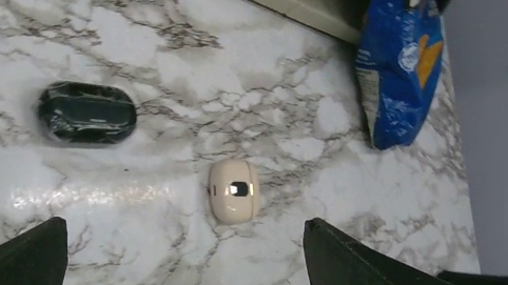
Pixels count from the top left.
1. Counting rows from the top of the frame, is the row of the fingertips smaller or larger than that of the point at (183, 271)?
Smaller
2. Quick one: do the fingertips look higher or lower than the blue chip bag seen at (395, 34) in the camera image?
Lower
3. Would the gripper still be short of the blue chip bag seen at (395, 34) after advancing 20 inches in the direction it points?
No
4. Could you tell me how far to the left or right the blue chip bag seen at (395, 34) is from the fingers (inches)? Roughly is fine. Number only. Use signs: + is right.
+8
